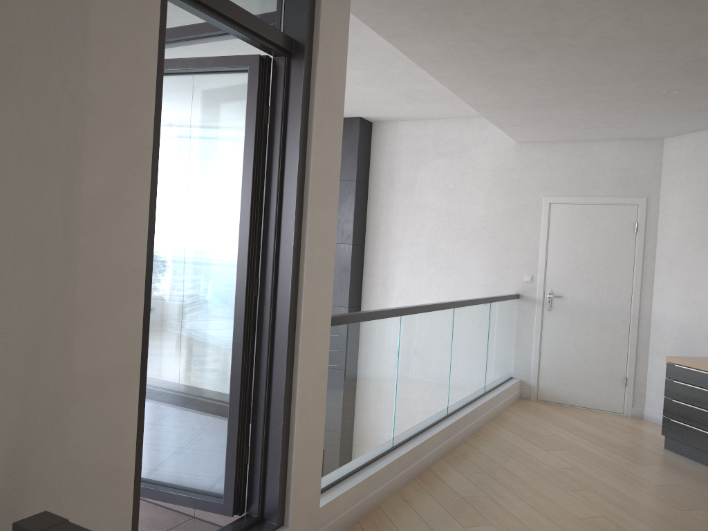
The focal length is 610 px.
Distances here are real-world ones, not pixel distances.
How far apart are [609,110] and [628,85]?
0.74 meters

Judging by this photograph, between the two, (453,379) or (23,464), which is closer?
(23,464)

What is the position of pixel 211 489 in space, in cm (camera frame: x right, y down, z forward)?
(-64, 100, 274)

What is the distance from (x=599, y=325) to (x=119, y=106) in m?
5.46

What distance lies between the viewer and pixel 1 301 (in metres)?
0.93

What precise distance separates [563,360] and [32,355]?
5862 mm

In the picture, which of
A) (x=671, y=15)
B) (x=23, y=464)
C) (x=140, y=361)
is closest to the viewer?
(x=23, y=464)

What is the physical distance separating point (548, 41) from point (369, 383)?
2.21m

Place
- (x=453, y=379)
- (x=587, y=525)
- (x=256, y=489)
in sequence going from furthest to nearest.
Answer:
(x=453, y=379) > (x=587, y=525) > (x=256, y=489)

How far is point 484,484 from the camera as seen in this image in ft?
12.8

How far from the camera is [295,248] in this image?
2.65m

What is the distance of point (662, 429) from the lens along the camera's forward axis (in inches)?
194

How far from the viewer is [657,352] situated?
5804 mm

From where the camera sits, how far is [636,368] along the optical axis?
19.5ft

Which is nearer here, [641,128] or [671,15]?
[671,15]

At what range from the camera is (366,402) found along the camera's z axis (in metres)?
3.49

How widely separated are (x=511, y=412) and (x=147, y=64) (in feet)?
16.2

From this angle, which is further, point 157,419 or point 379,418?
point 379,418

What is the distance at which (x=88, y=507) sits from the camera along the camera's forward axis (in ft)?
5.75

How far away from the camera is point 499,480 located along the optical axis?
399cm

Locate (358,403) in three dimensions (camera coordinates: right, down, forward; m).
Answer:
(0.02, 0.77, 3.41)

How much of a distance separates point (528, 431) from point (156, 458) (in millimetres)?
3426

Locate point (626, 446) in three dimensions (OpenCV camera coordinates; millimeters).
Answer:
(2198, 1461, 4954)
